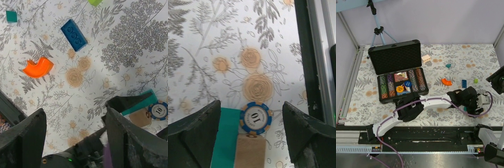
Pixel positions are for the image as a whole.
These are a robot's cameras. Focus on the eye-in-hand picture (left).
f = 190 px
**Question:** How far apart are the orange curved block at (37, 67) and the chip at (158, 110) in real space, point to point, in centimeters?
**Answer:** Approximately 29.2 cm.

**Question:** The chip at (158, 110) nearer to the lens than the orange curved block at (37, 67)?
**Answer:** Yes.

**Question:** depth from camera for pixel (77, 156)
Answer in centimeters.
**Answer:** Approximately 26.1 cm.

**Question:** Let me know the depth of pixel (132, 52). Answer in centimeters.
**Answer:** Approximately 38.1 cm.

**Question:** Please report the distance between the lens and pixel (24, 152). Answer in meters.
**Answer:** Approximately 0.087 m.

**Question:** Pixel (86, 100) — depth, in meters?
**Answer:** Approximately 0.446 m.

